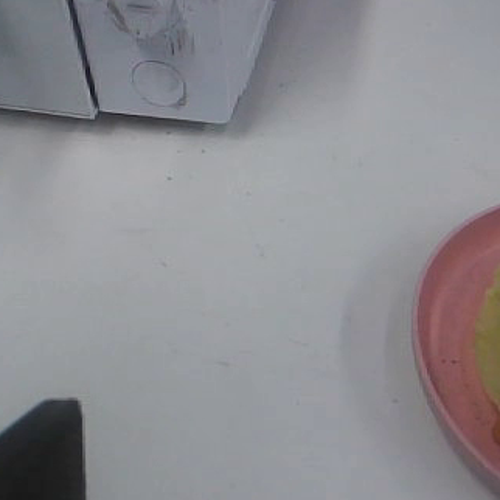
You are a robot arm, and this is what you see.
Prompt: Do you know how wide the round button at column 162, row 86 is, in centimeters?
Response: I'd estimate 3.5cm.

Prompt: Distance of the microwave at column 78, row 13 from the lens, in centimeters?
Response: Roughly 48.2cm.

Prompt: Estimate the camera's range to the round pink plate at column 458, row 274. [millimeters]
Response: 440mm from the camera.

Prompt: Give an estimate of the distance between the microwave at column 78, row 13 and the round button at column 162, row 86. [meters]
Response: Close to 0.067m.

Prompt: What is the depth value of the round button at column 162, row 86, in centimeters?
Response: Depth: 51.4cm.

